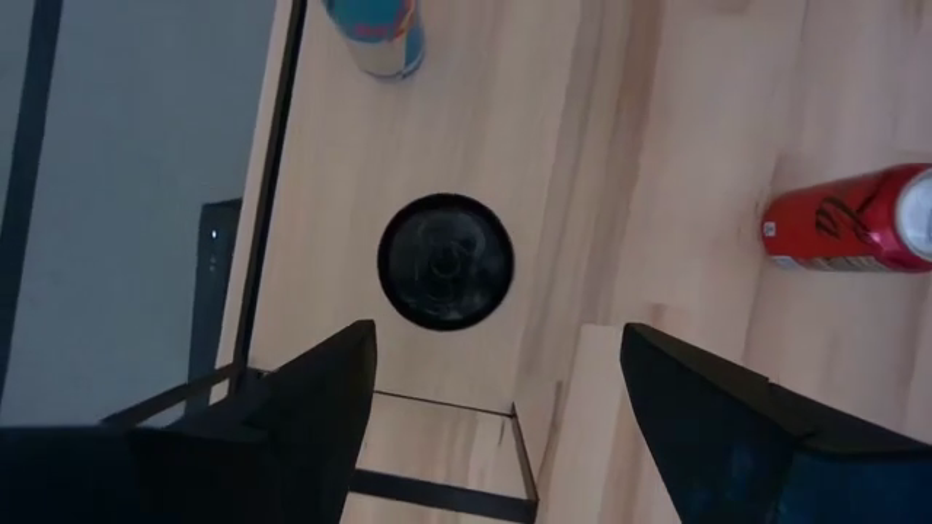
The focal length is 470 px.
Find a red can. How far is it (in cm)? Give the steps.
Pixel: (849, 224)
Edge pixels: (846, 179), (846, 270)
Size in the image = 270 - 179 = 91 px
Real size ≈ 5.9 cm
Depth = focal length * real size / size in the image = 470 * 5.9 / 91 = 30.5 cm
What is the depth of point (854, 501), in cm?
5.4
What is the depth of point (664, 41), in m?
0.38
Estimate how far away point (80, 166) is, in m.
1.23
